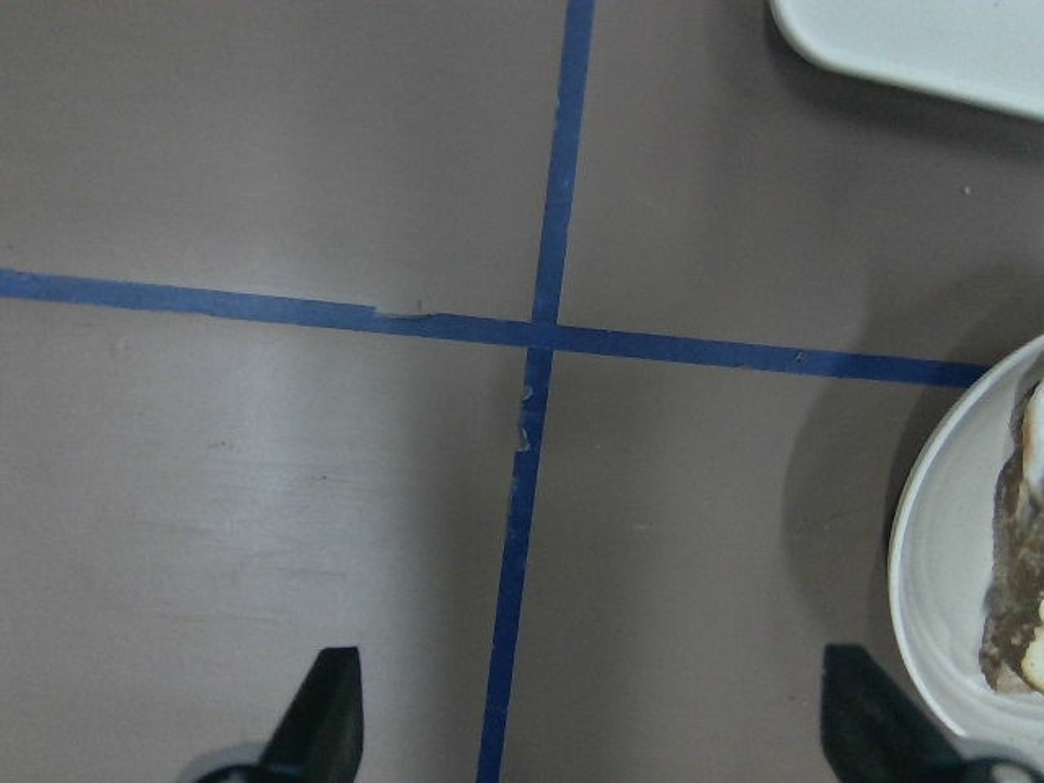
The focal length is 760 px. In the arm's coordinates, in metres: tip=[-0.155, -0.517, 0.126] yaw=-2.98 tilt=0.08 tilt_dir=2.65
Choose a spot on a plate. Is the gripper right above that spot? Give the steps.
Plate: at (940, 561)
Spot straight below the gripper: (536, 481)
Error right in the picture ≈ 0.162 m
Error up in the picture ≈ -0.038 m
Picture right, in the arm's axes = (cos(yaw), sin(yaw)) = (cos(-2.98), sin(-2.98)) = (-0.987, -0.161)
Picture up, in the arm's axes = (-sin(yaw), cos(yaw)) = (0.161, -0.987)
Move = error right × picture right + error up × picture up = 0.162 × (-0.987, -0.161) + (-0.038) × (0.161, -0.987) = (-0.166, 0.011) m
Goal = tip + move = (-0.155, -0.517) + (-0.166, 0.011) = (-0.321, -0.506) m
Length of the move = √((-0.166)² + 0.011²) = 0.166 m
Lined up (within 0.02 m)? 0.166 ≥ 0.02, so no
